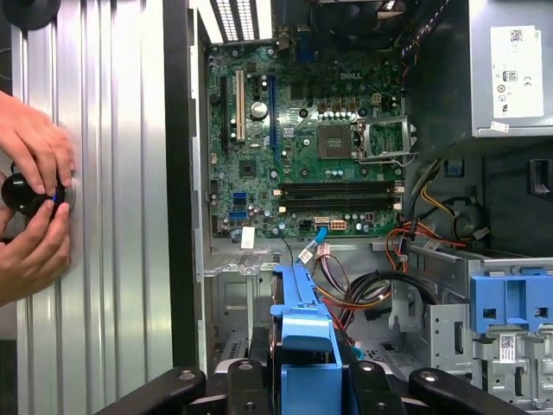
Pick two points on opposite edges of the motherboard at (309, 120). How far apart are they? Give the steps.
True span ≈ 22.6 cm
Endpoints: (309, 57), (309, 235)
Span in the image = 235 - 57 = 178 px
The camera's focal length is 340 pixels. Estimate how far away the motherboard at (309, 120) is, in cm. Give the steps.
Depth = focal length * true span / span in the image = 340 * 22.6 / 178 = 43.2 cm
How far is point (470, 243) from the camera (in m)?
0.397
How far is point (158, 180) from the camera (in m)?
0.454
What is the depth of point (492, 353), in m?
0.287
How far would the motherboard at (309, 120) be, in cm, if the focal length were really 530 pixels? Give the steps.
Depth = focal length * true span / span in the image = 530 * 22.6 / 178 = 67.3 cm
